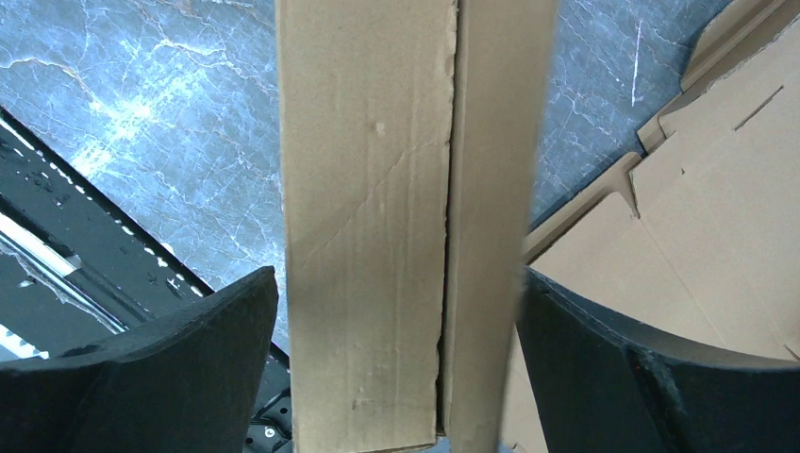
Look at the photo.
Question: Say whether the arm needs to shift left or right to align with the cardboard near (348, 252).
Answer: I'd say left.

